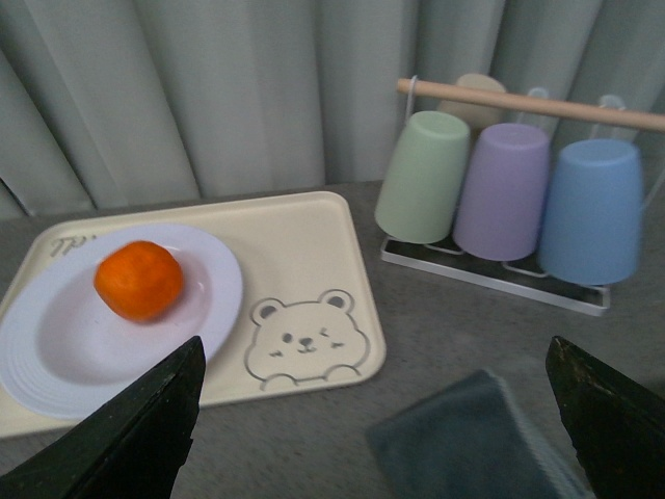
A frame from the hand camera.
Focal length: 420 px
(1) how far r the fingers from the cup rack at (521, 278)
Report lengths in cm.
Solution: 37.6
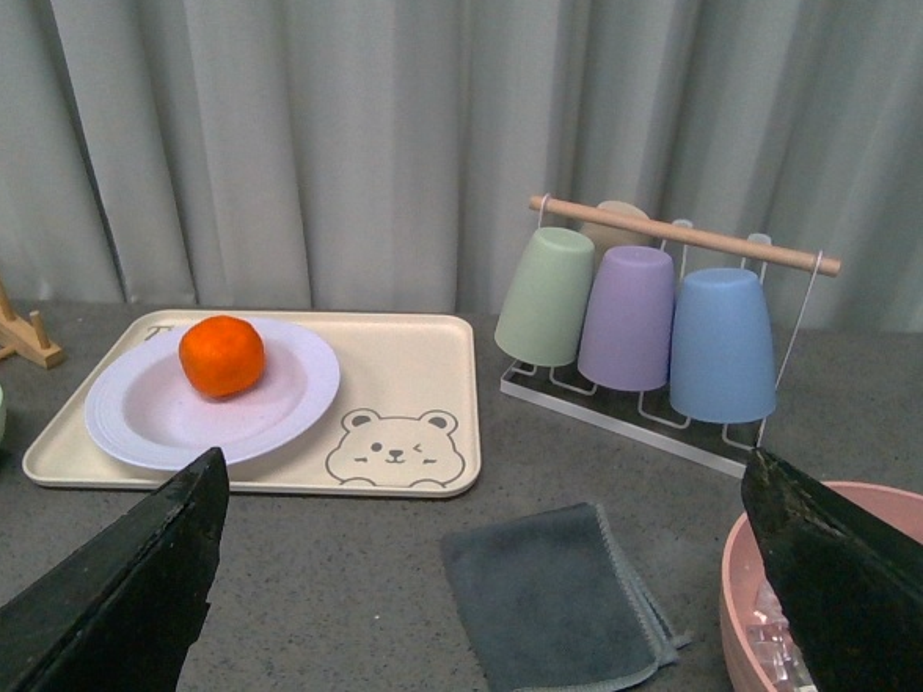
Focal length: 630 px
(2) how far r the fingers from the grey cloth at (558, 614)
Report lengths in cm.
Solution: 34.5
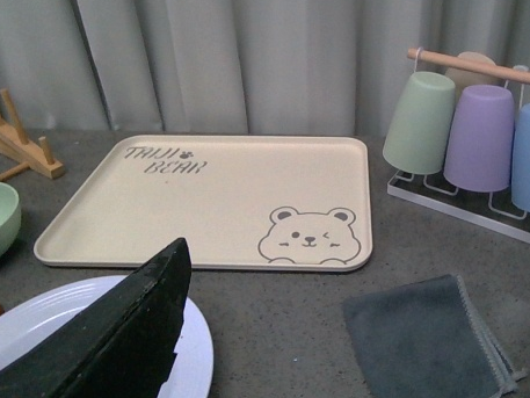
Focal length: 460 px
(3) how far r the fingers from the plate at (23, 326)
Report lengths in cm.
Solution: 43.5
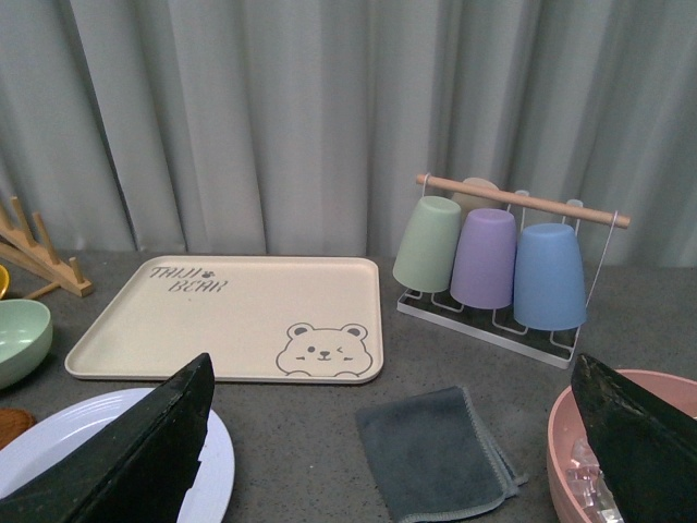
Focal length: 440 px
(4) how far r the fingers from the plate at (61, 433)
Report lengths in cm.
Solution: 43.6
